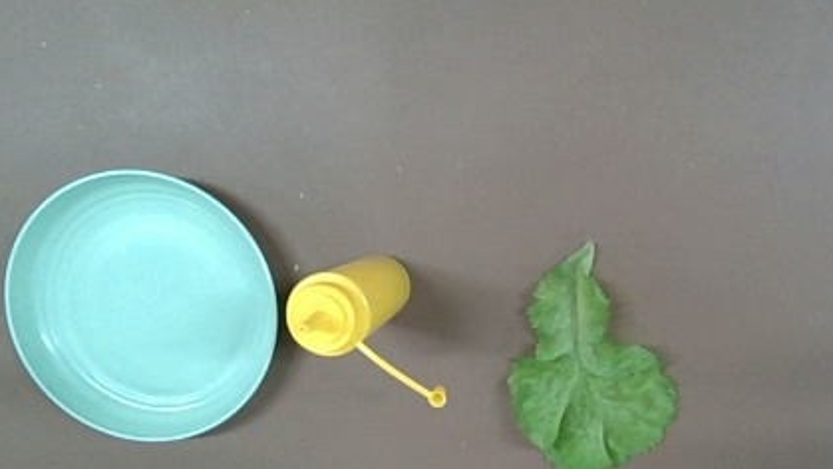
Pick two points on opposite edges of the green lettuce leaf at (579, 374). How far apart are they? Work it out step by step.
Real size ≈ 14.2 cm
Opposite edges: (533, 296), (629, 458)
Apparent size = sqrt((629 - 533)^2 + (458 - 296)^2) = 188 px
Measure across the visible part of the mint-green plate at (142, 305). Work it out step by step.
Real size ≈ 19.7 cm
Opposite edges: (142, 171), (142, 440)
Apparent size = 440 - 171 = 269 px
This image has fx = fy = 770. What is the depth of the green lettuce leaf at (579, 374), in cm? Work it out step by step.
Depth = focal length * real size / apparent size = 770 * 14.2 / 188 = 58.2 cm
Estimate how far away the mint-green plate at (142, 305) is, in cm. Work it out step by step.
Depth = focal length * real size / apparent size = 770 * 19.7 / 269 = 56.4 cm
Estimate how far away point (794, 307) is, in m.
0.559
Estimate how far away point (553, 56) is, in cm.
53.4
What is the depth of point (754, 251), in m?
0.553
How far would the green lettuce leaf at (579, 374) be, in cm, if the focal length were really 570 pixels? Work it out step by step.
Depth = focal length * real size / apparent size = 570 * 14.2 / 188 = 43.1 cm
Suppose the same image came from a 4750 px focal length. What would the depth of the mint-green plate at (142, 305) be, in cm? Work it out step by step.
Depth = focal length * real size / apparent size = 4750 * 19.7 / 269 = 347.9 cm
